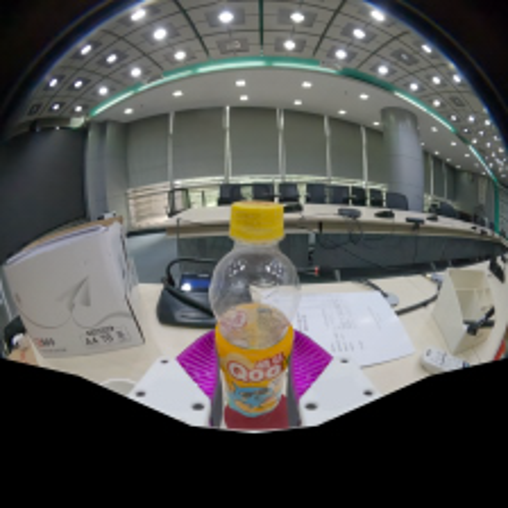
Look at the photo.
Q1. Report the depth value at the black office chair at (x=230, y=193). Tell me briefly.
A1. It's 415.0 cm away.

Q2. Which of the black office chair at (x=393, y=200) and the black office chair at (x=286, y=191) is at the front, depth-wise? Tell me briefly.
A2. The closer one is the black office chair at (x=393, y=200).

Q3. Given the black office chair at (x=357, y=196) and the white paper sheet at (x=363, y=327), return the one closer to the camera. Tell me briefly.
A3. Pretty sure it's the white paper sheet.

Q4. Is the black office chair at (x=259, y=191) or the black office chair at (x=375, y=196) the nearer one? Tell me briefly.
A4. The black office chair at (x=259, y=191), by the look of it.

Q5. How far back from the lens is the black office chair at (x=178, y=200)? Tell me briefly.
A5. I'd estimate 441.9 cm.

